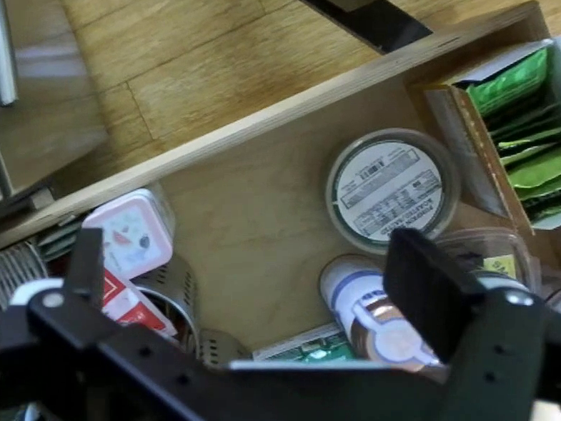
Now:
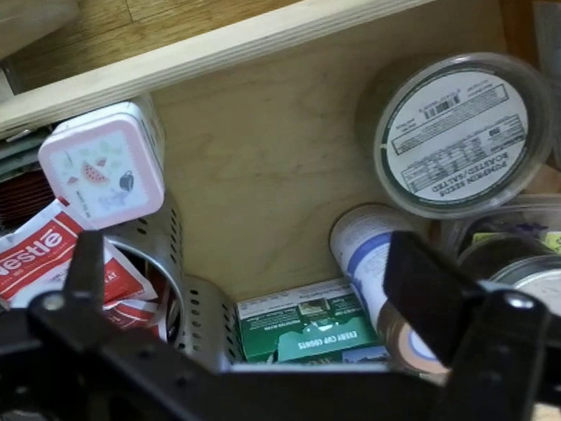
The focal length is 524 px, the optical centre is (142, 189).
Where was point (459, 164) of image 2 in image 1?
[396, 211]
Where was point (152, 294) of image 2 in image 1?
[173, 331]
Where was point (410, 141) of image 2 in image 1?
[354, 197]
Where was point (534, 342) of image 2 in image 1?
on the gripper
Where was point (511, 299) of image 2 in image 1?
on the gripper
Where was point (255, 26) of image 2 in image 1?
[228, 128]
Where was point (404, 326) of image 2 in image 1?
[368, 335]
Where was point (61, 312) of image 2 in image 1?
on the gripper
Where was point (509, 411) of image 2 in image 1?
on the gripper
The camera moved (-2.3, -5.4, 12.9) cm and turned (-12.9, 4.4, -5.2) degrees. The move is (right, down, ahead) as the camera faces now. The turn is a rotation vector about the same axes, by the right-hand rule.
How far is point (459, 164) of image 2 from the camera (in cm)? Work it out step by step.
Same point in image 1: (396, 211)
Lens distortion: small
Without the rotation = (396, 211) rotated by (12.9, -4.4, 5.2) degrees = (353, 114)
Disparity in x = 353 - 459 = -106 px
Pixels from centre = 353 - 142 = 211 px
Depth = (focal length × move right - pixels from centre × move ahead) / disparity = (524 × (-2.3) - 211 × 12.9) / (-106) = (-1205.2 - 2721.9) / (-106) = -3927.1 / (-106) = 37.0 cm
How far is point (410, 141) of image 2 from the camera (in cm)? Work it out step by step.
Same point in image 1: (354, 197)
Lens distortion: small
Without the rotation = (354, 197) rotated by (12.9, -4.4, 5.2) degrees = (315, 96)
Disparity in x = 315 - 410 = -95 px
Pixels from centre = 315 - 142 = 173 px
Depth = (focal length × move right - pixels from centre × move ahead) / disparity = (524 × (-2.3) - 173 × 12.9) / (-95) = (-1205.2 - 2231.7) / (-95) = -3436.9 / (-95) = 36.2 cm
